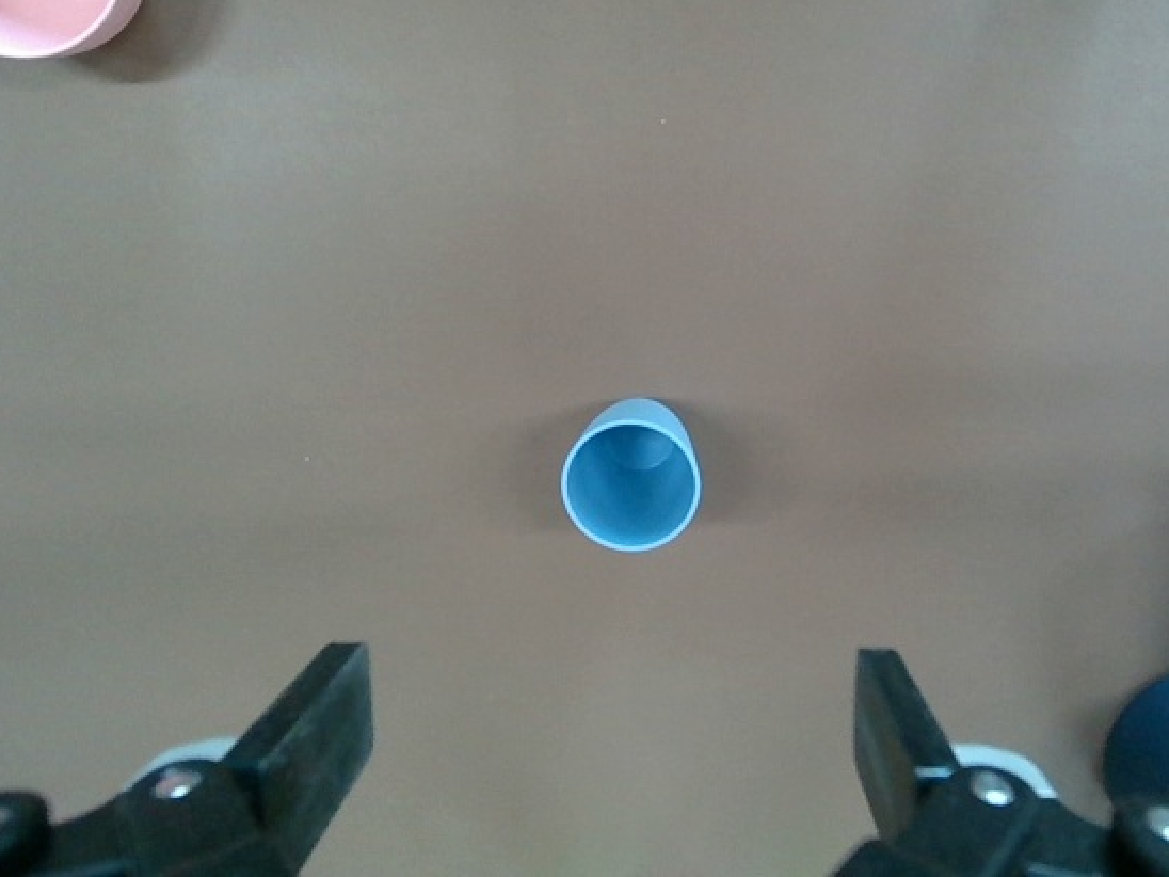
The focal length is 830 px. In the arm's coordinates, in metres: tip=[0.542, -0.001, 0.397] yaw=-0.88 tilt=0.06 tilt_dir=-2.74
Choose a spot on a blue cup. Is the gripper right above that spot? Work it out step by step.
Blue cup: pixel (630, 481)
Where the gripper would land: (662, 356)
Offset right in the image ~ -0.022 m
Offset up in the image ~ -0.082 m
Image right, in the arm's axes = (cos(yaw), sin(yaw)) = (cos(-0.88), sin(-0.88)) = (0.637, -0.771)
Image up, in the arm's axes = (-sin(yaw), cos(yaw)) = (0.771, 0.637)
Move = offset right * image right + offset up * image up = -0.022 * (0.637, -0.771) + (-0.082) * (0.771, 0.637) = (-0.077, -0.035) m
Goal = tip + move = (0.542, -0.001) + (-0.077, -0.035) = (0.465, -0.036) m
Length of the move = sqrt((-0.077)**2 + (-0.035)**2) = 0.085 m
Lined up (within 0.02 m)? 0.085 >= 0.02, so no
